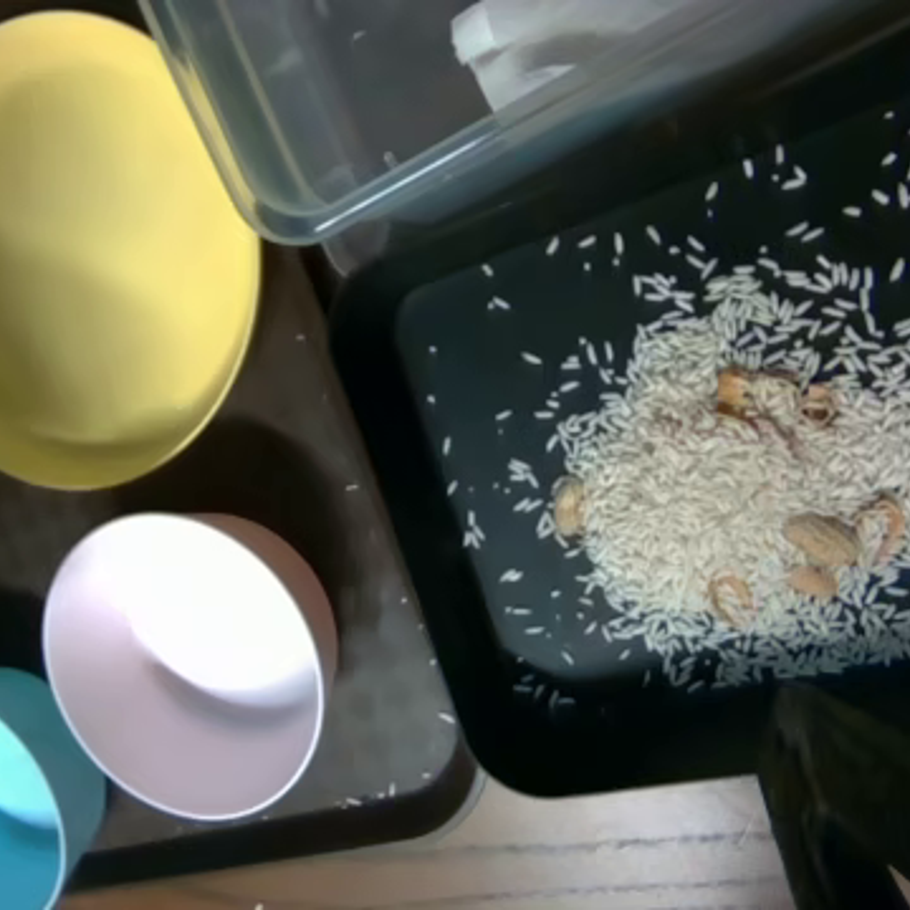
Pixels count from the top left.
Pulling the light-blue bowl @ (18,825) to centre it in the picture: is the leading edge its left or right side?
a) left b) right
=> b
Which way should the gripper drift, right or left, to steer clear of the yellow plate @ (64,238)?
a) left b) right
=> b
